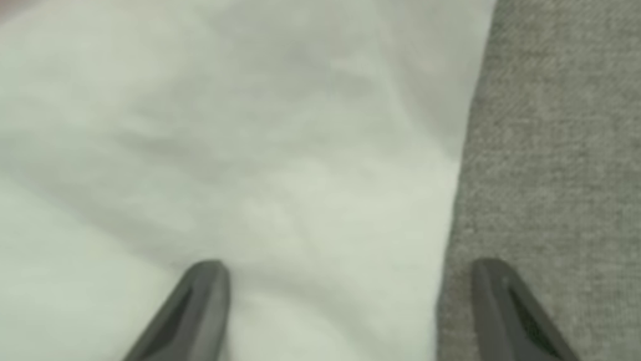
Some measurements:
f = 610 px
Estimate the camera's range to the spot at (542, 283). Use m.
0.091
Length of the straight line joining the spot at (288, 337) and the white sleeve at (28, 218)? Use m.
0.044
distance from camera to the white sleeve at (28, 218)? Use m.
0.094
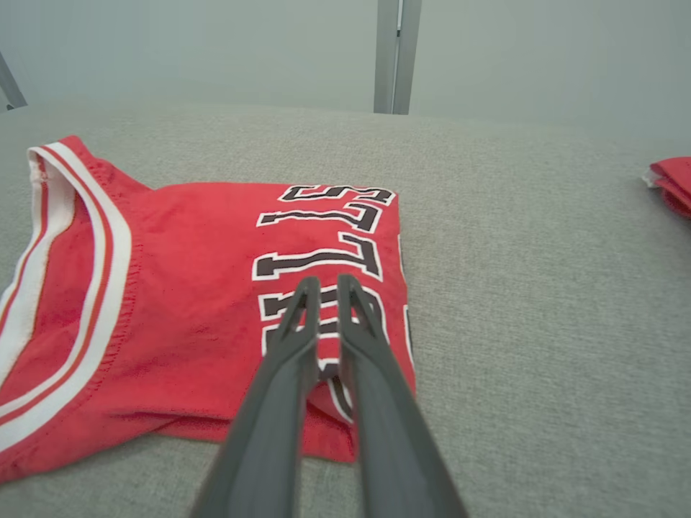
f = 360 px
Estimate the camera's range to the garment at (179, 310). Use m.
0.146
Length of the straight line joining the garment at (179, 310) and the spot at (592, 409)? Use m.
0.181
distance from camera to the spot at (172, 320)? Use m.
0.144
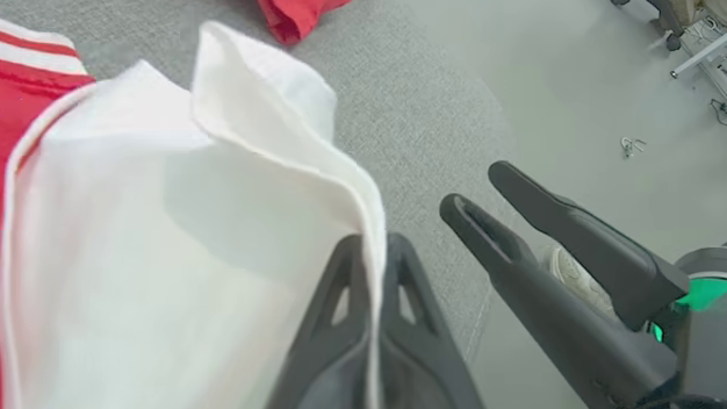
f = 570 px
Estimate the camera's range to the spot at (578, 11). Use m.
2.001
Length of the straight line joining the spot at (538, 40) and the spot at (578, 11)? Use m.
0.455
distance from camera to the spot at (538, 40)? Use m.
1.669
